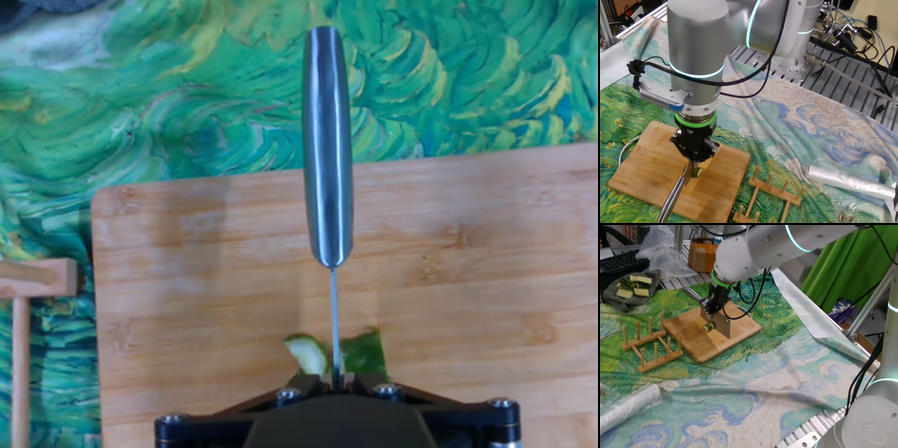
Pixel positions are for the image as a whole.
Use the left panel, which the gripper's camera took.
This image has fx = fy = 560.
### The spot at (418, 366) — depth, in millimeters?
332 millimeters

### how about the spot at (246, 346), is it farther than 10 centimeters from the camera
yes

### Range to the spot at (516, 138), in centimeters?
36.1 centimeters

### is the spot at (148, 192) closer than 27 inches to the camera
yes

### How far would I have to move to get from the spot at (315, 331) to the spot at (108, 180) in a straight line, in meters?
0.164 meters

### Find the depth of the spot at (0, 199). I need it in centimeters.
37.0 centimeters

